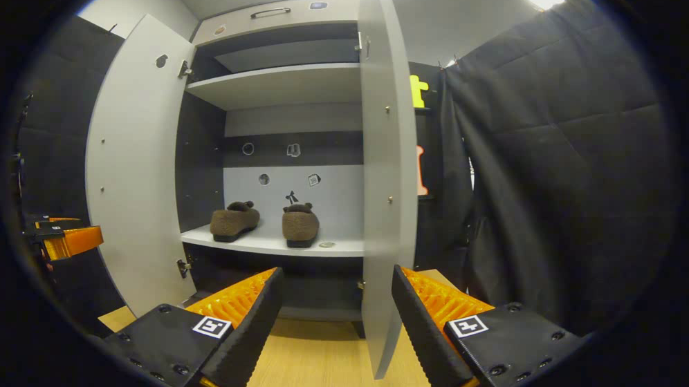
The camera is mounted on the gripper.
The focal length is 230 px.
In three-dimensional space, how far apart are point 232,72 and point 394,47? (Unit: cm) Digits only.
74.9
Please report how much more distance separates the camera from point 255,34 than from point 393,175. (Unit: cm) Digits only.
22.1
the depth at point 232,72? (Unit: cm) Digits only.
62.5
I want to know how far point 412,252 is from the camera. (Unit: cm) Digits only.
17.1
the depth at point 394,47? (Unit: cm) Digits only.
15.3
